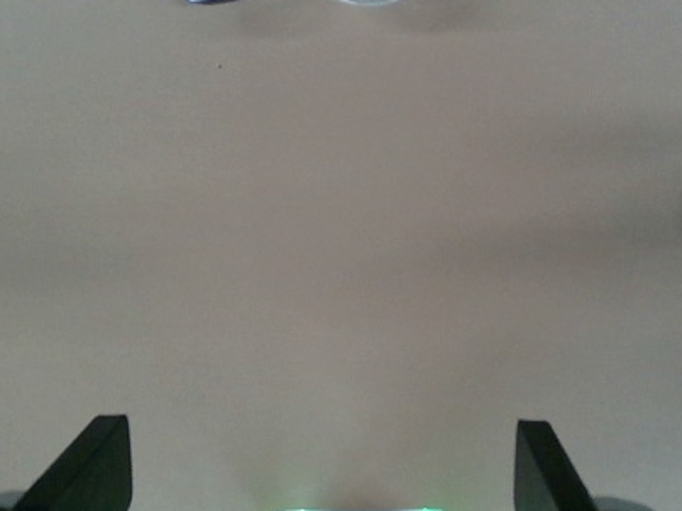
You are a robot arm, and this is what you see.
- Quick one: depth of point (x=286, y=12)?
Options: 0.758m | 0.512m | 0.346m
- 0.512m
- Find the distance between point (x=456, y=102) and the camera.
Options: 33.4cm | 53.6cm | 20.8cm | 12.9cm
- 53.6cm
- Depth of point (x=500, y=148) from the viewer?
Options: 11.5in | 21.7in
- 21.7in
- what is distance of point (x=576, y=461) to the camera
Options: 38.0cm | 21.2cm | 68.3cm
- 68.3cm
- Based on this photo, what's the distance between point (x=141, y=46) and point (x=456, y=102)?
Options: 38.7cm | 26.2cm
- 26.2cm
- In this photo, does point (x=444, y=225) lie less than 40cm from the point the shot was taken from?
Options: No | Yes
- No
